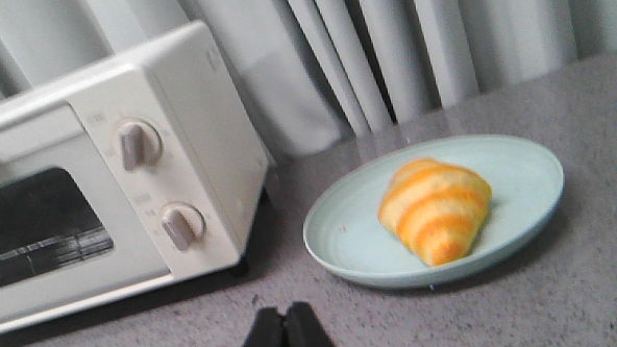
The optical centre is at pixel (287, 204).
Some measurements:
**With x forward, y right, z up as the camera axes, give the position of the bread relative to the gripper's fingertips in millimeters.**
(242, 103, 31)

